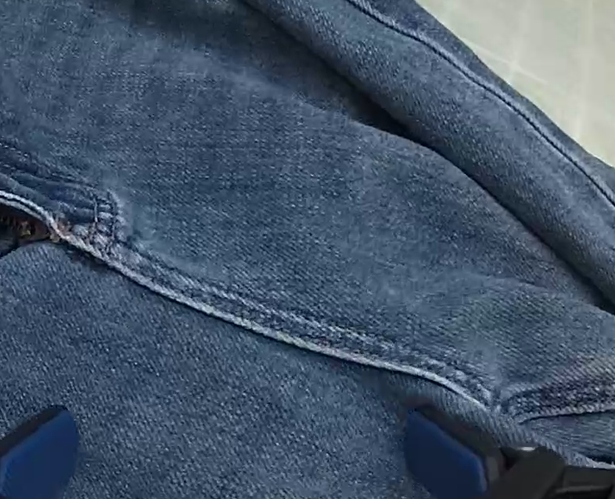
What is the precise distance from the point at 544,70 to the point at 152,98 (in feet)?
0.60

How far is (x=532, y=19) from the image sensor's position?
0.904 ft

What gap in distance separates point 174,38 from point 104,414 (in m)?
0.12

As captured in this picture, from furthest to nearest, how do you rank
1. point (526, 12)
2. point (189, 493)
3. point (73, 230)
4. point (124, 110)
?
point (526, 12) > point (124, 110) > point (73, 230) > point (189, 493)

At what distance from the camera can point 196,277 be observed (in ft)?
0.50

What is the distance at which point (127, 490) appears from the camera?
12.2cm

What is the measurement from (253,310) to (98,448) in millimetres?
52

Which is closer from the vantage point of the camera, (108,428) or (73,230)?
(108,428)

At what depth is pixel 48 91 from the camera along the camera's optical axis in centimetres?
17.3

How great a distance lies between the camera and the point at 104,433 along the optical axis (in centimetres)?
12.8

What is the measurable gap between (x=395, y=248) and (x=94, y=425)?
9.3 centimetres

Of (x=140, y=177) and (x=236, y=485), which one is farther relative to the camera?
(x=140, y=177)

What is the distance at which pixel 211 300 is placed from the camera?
0.494ft

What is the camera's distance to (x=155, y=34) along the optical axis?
185 mm

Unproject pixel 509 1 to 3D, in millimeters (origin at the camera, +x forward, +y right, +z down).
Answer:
(281, 110, -132)

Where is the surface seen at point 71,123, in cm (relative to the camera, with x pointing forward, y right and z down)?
(17.1, -7.3, -4.0)

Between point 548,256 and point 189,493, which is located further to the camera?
point 548,256

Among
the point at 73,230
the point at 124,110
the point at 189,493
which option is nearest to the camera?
the point at 189,493

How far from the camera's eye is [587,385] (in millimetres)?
143

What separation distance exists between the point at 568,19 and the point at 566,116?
0.08 metres

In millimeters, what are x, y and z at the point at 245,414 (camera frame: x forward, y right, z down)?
(137, -15, 40)

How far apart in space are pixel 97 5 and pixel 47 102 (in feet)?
0.14

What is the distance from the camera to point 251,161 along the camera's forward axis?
0.17 m
